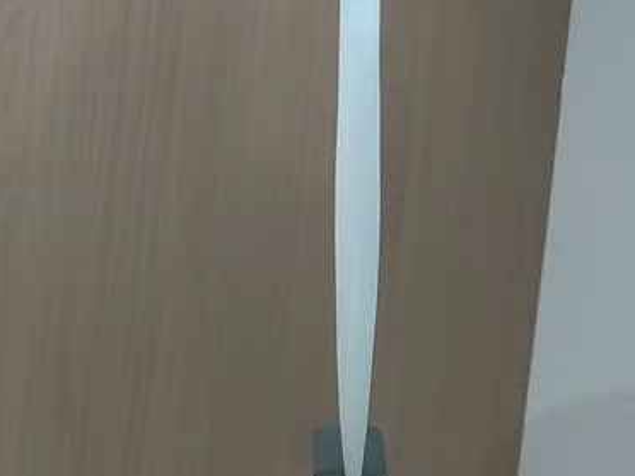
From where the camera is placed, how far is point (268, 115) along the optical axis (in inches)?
18.36

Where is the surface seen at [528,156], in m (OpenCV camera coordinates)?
(0.236, -0.091, 0.763)

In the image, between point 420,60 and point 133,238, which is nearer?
point 133,238

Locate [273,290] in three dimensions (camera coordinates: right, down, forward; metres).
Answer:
(-0.031, 0.038, 0.481)

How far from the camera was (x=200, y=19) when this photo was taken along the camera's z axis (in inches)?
16.49

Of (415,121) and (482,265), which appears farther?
(482,265)

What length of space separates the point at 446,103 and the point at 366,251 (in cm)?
50.6

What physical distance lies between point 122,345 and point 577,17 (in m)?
0.668

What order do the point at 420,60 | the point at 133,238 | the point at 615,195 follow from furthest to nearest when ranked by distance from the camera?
the point at 615,195 → the point at 420,60 → the point at 133,238

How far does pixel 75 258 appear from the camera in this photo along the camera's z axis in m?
0.365

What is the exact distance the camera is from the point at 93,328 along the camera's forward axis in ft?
1.232

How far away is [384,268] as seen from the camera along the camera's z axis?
0.579 meters

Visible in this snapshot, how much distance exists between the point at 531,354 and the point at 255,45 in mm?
543

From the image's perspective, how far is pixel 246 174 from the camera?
0.455 m

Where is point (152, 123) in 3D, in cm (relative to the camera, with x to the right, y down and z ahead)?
(-9.6, -6.6, 39.8)

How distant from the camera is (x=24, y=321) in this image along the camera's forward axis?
345mm

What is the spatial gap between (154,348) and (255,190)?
12.7 centimetres

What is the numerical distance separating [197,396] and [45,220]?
6.02 inches

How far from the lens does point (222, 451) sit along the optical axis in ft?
1.485

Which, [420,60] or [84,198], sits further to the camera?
[420,60]

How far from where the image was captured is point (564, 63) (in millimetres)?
808

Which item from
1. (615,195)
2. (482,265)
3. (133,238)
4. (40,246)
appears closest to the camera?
(40,246)

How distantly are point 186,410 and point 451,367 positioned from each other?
334mm
